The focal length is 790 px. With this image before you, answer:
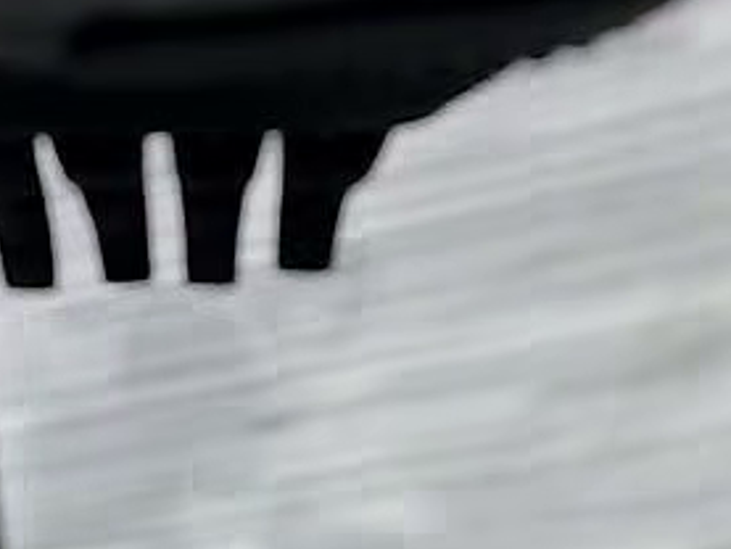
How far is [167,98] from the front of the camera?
0.233 feet

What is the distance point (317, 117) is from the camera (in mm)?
81

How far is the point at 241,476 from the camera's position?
1.962ft

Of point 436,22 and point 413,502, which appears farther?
point 413,502

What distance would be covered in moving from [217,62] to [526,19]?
26 mm

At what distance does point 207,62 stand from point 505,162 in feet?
1.975

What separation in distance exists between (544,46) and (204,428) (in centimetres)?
56.7

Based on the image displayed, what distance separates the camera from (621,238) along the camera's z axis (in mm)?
639

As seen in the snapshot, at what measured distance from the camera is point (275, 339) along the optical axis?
62.2 centimetres

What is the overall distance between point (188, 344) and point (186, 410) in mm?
53

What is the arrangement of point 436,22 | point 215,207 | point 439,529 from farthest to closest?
point 439,529 > point 215,207 > point 436,22

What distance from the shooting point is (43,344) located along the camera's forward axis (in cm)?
62.8

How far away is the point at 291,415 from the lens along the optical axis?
60.8 centimetres

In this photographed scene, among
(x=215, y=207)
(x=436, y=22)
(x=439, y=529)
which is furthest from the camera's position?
(x=439, y=529)

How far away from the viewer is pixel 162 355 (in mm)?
623

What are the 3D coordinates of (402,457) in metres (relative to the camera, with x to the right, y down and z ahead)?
(0.025, 0.135, 0.600)

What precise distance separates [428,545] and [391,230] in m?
0.235

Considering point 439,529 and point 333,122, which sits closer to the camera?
point 333,122

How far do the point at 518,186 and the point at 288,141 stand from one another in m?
0.556

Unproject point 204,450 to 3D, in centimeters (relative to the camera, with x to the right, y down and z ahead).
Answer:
(-12.4, 13.7, 60.4)

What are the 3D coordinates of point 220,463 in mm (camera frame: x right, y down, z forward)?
(-111, 146, 601)

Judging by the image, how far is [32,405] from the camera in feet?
2.030
